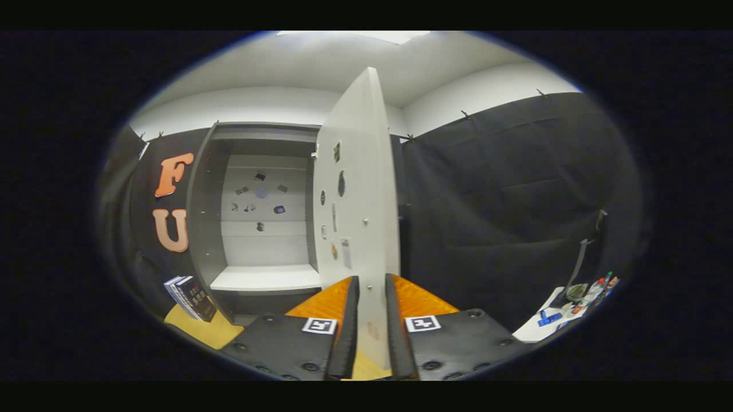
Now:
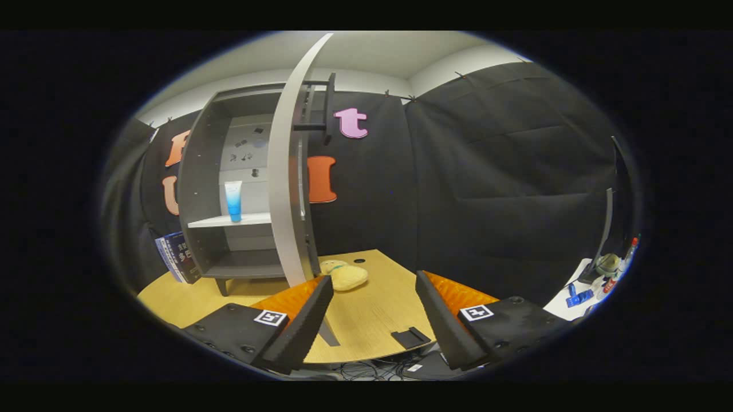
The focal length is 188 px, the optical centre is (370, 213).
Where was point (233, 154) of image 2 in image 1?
[234, 203]
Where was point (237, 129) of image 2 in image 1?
[237, 171]
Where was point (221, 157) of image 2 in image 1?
[222, 204]
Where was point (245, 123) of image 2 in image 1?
[245, 165]
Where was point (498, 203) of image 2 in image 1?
[485, 252]
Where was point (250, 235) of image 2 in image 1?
hidden
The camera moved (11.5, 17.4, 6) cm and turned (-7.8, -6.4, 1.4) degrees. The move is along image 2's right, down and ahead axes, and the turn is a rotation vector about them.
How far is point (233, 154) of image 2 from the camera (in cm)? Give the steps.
Match in image 1: (234, 203)
Lens distortion: too large to triangulate
Depth ≈ 63.8 cm
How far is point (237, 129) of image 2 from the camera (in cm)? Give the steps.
Match in image 1: (237, 171)
Lens distortion: too large to triangulate
Depth ≈ 63.2 cm
